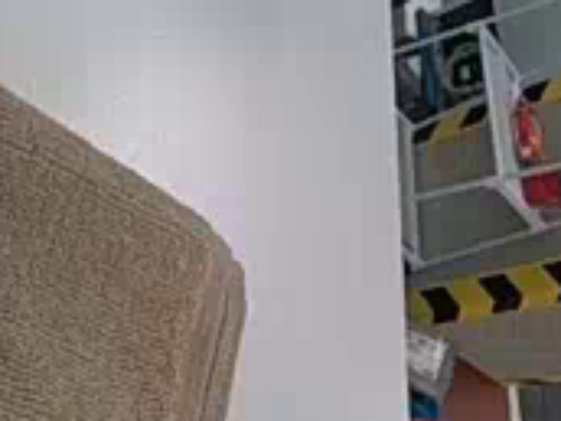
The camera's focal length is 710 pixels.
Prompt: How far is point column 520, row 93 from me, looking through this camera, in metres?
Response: Roughly 2.166 metres

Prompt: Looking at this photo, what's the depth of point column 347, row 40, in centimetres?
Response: Roughly 46.7 centimetres

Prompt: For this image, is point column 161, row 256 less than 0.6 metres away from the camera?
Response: Yes

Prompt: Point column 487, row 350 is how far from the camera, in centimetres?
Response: Roughly 249.8 centimetres

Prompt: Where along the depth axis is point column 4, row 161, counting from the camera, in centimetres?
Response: Roughly 22.0 centimetres

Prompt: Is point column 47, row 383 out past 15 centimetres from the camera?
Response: Yes

